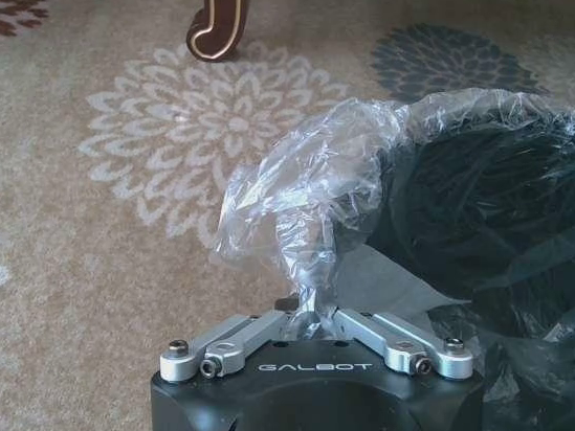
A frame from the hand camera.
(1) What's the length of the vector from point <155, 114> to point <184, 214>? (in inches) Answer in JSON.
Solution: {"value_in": 7.5}
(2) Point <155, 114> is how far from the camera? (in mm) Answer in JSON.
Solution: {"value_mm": 627}
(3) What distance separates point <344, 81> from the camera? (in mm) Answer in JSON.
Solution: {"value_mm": 754}
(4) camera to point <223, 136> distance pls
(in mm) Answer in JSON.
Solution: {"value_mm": 627}
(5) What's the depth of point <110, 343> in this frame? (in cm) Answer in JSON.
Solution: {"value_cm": 43.7}
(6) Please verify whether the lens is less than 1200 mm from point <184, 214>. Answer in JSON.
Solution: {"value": true}
